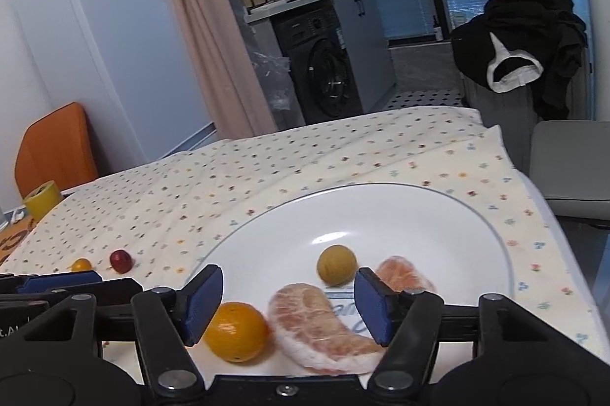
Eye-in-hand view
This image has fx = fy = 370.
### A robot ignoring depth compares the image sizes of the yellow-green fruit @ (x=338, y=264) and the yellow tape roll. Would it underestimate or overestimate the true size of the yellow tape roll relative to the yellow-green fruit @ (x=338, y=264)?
Underestimate

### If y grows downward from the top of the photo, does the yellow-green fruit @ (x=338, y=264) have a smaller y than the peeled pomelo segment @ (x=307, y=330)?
Yes

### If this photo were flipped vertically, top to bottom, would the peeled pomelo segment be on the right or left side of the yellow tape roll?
Right

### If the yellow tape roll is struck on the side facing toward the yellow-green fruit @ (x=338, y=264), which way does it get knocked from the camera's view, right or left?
Left

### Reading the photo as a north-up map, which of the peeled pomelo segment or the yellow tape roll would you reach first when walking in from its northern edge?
The yellow tape roll

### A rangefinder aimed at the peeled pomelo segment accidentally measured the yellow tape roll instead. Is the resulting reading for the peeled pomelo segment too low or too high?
Too high

